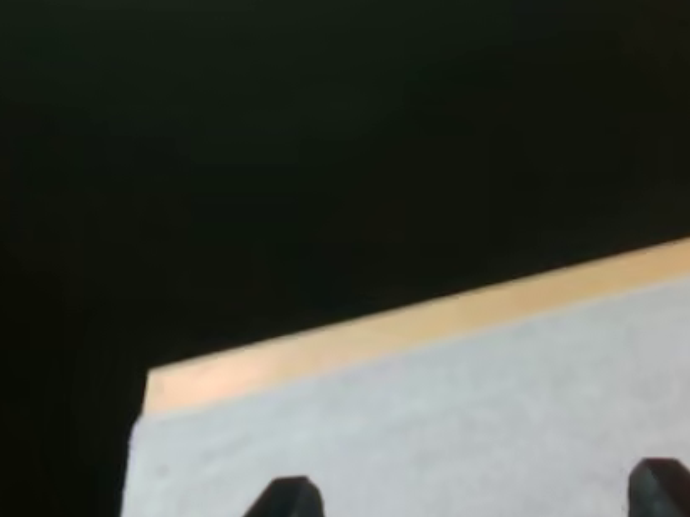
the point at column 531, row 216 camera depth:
1.019 m
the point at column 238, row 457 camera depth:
0.646 m
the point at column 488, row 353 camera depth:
0.655 m
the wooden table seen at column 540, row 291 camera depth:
0.689 m
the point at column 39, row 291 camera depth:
1.021 m
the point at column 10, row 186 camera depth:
0.955 m
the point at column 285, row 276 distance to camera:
1.041 m
